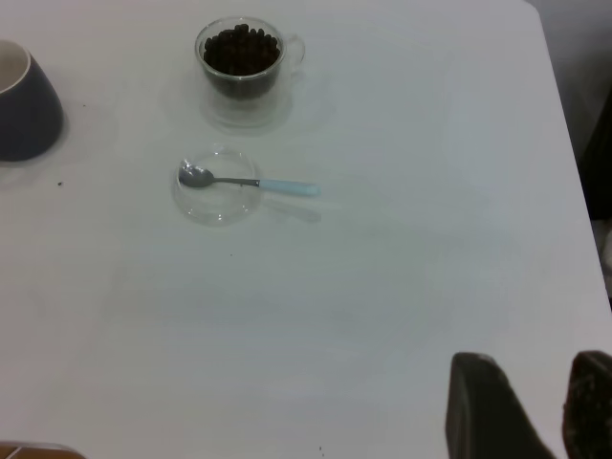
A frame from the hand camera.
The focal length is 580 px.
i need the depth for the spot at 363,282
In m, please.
0.513 m
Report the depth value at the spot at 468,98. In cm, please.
63.3 cm
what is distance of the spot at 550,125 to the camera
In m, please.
0.615 m
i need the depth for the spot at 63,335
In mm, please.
479 mm
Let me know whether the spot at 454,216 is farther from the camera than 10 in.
Yes
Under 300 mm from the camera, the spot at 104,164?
No
